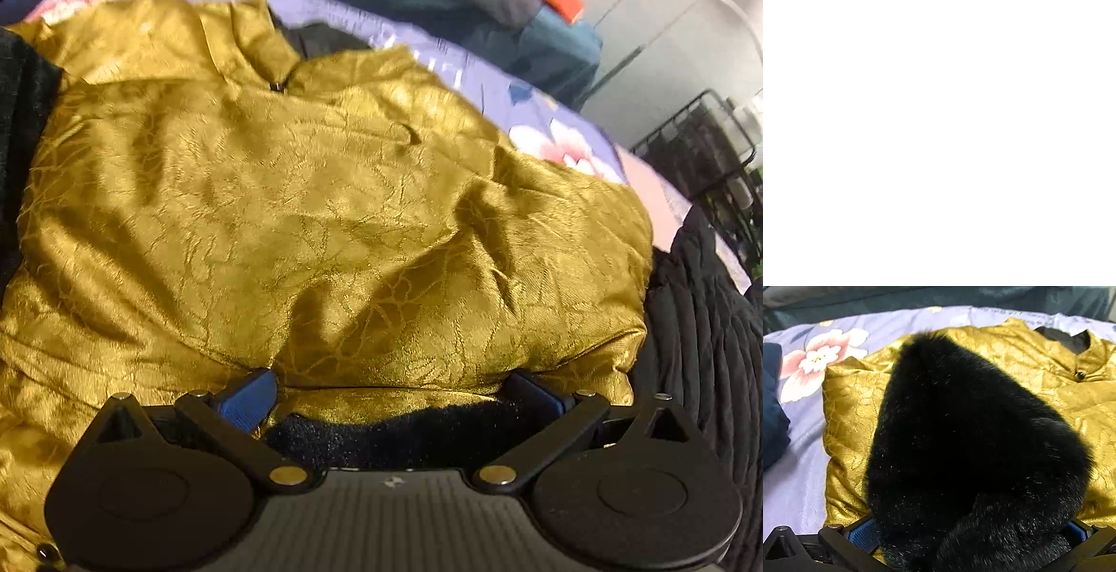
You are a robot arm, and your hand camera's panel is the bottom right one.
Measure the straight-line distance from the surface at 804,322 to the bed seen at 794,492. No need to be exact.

976 mm

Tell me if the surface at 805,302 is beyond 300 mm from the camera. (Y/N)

Y

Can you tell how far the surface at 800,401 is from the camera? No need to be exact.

240 mm

